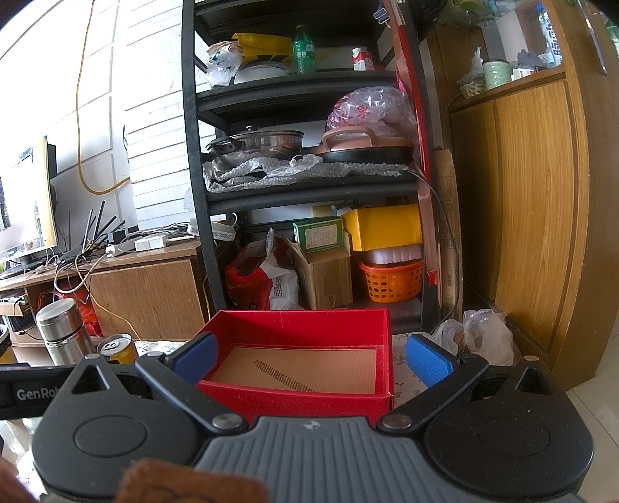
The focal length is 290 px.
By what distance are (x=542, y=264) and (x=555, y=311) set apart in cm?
11.4

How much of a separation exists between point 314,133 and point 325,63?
0.911ft

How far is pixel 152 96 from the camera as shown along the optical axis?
825 millimetres

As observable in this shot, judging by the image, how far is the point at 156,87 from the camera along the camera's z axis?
32.06 inches

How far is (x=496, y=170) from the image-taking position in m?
0.65

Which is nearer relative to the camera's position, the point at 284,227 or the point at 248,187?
the point at 248,187

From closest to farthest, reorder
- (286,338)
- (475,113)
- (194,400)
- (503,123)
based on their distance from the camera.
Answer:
1. (194,400)
2. (286,338)
3. (503,123)
4. (475,113)

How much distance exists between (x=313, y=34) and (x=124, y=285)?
1.02 meters

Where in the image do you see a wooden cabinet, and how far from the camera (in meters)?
[522,194], 0.553 meters

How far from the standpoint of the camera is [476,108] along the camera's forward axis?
0.67 metres

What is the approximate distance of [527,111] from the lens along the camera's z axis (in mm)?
454

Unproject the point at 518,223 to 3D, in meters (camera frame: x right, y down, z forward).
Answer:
(0.528, -0.115, 0.594)

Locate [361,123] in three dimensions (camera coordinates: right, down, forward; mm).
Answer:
(111, -325, 581)

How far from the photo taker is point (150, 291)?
2.348 feet

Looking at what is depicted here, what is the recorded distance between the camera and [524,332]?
1.924 feet

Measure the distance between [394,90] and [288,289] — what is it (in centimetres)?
59.2

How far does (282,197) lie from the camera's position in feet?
2.13

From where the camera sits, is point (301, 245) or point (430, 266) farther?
point (301, 245)

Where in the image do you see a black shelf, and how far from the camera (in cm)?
(309,192), 64.7 cm
